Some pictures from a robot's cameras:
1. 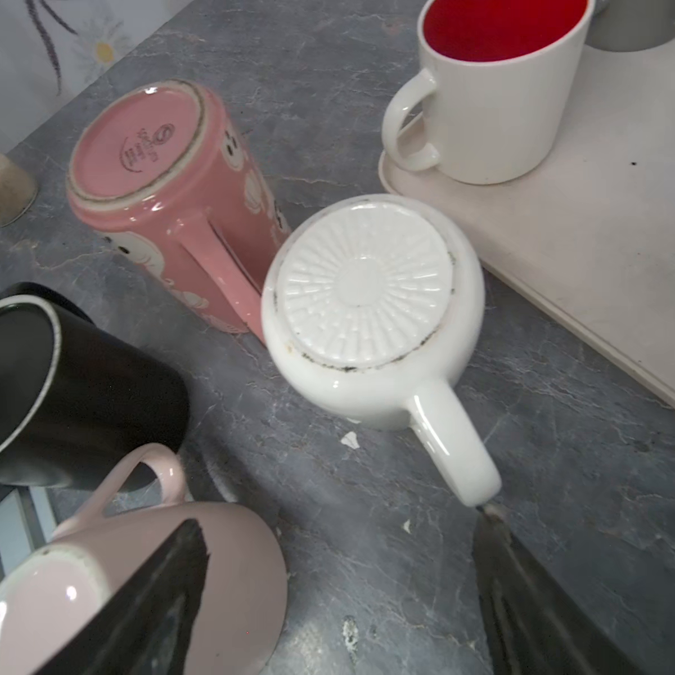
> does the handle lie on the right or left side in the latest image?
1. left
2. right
2
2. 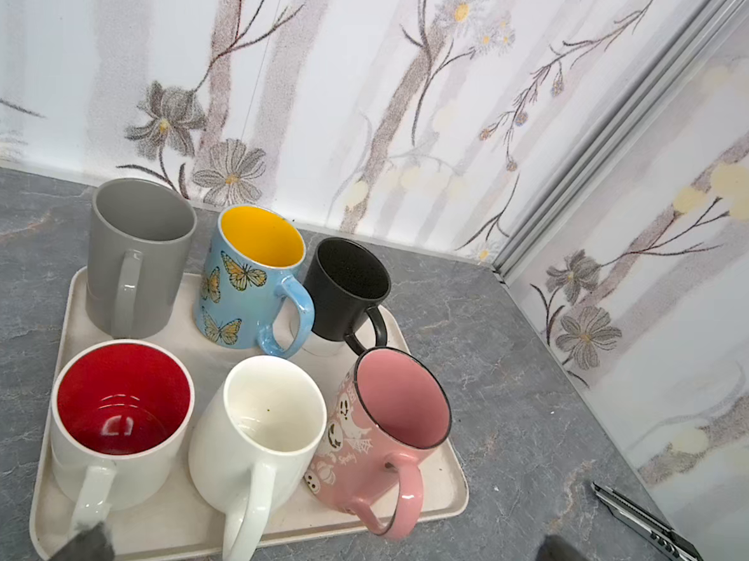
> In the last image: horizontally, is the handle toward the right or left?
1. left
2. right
1
